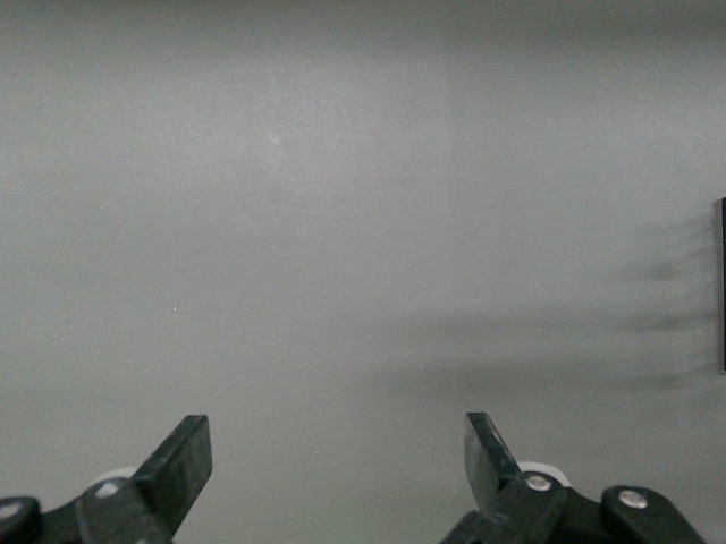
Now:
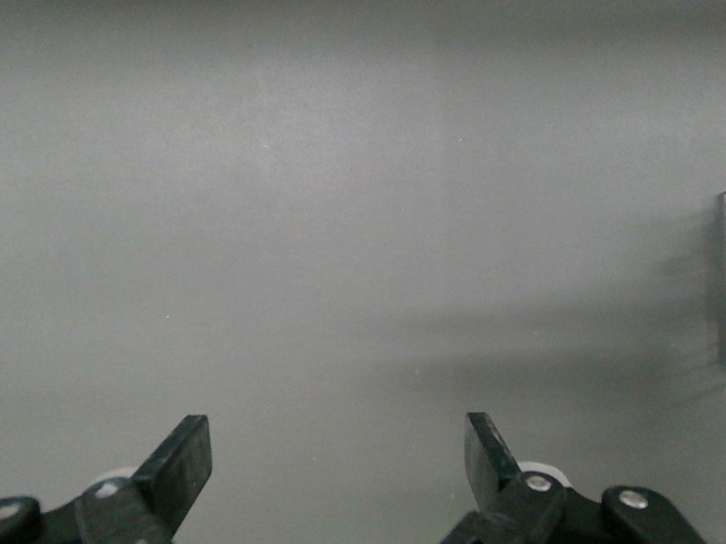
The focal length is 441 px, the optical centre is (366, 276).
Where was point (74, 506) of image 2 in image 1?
on the gripper
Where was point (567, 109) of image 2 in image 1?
[574, 110]
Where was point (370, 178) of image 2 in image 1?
[378, 175]
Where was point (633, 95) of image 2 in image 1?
[639, 98]
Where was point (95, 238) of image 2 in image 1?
[104, 230]
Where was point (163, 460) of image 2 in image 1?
on the gripper
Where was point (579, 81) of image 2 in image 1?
[585, 82]
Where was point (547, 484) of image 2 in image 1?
on the gripper
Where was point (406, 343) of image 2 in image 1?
[411, 339]
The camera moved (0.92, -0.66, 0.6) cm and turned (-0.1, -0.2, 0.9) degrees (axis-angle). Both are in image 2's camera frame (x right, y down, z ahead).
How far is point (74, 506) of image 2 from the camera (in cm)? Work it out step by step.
Match in image 1: it moves with the camera, so can't triangulate
Estimated depth ≈ 10.6 cm
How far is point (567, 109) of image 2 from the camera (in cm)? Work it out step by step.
Match in image 1: (574, 110)
Lens distortion: small
With the camera's turn undone = (574, 110) rotated by (0.1, 0.2, -0.9) degrees = (573, 106)
Parallax in x = 573 - 567 = 6 px, too small to triangulate
Estimated depth ≈ 51.4 cm
